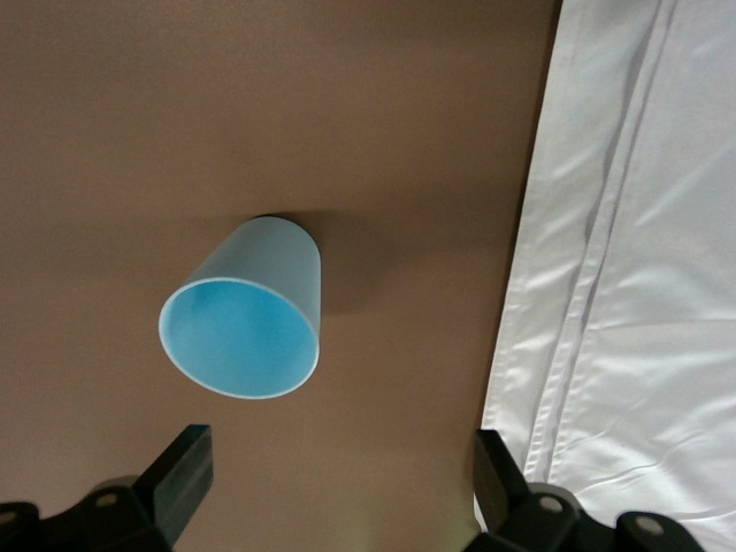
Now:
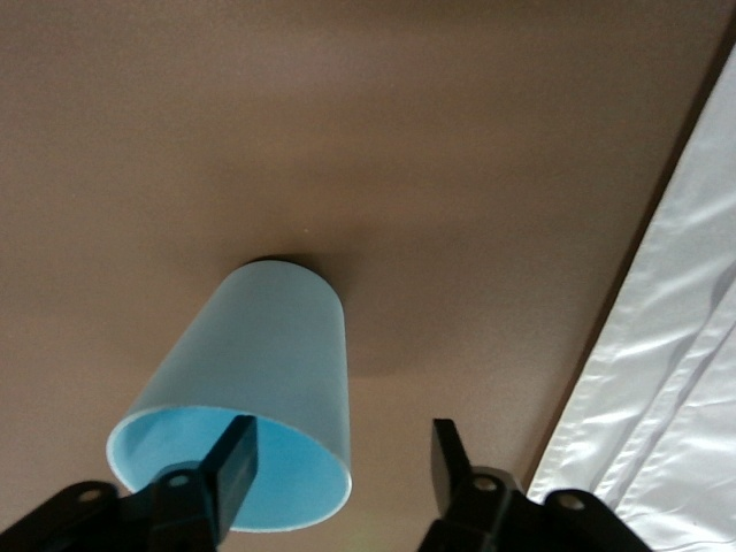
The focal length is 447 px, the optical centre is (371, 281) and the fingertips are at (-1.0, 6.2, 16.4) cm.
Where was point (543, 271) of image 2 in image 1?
[461, 219]
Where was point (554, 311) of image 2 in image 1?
[476, 249]
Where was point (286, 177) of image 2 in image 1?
[277, 153]
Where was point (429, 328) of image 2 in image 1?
[385, 270]
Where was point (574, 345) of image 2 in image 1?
[495, 278]
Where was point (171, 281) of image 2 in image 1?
[195, 237]
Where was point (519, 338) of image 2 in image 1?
[453, 275]
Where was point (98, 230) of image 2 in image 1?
[142, 200]
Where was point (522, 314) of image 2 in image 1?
[453, 255]
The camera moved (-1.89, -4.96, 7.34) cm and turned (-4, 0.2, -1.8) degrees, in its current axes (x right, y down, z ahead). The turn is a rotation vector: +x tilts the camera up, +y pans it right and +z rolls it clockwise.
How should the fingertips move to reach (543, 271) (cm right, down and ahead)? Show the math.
Same point in image 1: (461, 219)
Lens distortion: small
Without the rotation = (461, 219) rotated by (4, -0.2, 1.8) degrees = (463, 190)
Parallax in y = 190 - 271 = -81 px
Pixels from centre = 190 - 281 = -91 px
Depth = (focal length * move down - pixels from centre * move ahead) / parallax = (447 * (-4.96) - (-91) * 7.34) / (-81) = (-2217.12 - (-667.94)) / (-81) = -1549.18 / (-81) = 19.1 cm
Right of the camera = (x - centre x) * depth / focal length = (543 - 371) * 19.1 / 447 = 7.3 cm
Down from the camera = (y - centre y) * depth / focal length = (271 - 281) * 19.1 / 447 = -0.4 cm
From the fingertips = (right, down, depth) - fingertips = (7.3, -0.4, 19.1) - (-1.0, 6.2, 16.4) = (8.3, -6.6, 2.7) cm
Between the fingers? no
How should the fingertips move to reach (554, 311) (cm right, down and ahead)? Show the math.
Same point in image 1: (476, 249)
Lens distortion: small
Without the rotation = (476, 249) rotated by (4, -0.2, 1.8) degrees = (477, 221)
Parallax in y = 221 - 311 = -90 px
Pixels from centre = 221 - 281 = -60 px
Depth = (focal length * move down - pixels from centre * move ahead) / parallax = (447 * (-4.96) - (-60) * 7.34) / (-90) = (-2217.12 - (-440.4)) / (-90) = -1776.72 / (-90) = 19.7 cm
Right of the camera = (x - centre x) * depth / focal length = (554 - 371) * 19.7 / 447 = 8.1 cm
Down from the camera = (y - centre y) * depth / focal length = (311 - 281) * 19.7 / 447 = 1.3 cm
From the fingertips = (right, down, depth) - fingertips = (8.1, 1.3, 19.7) - (-1.0, 6.2, 16.4) = (9.1, -4.9, 3.3) cm
Between the fingers? no
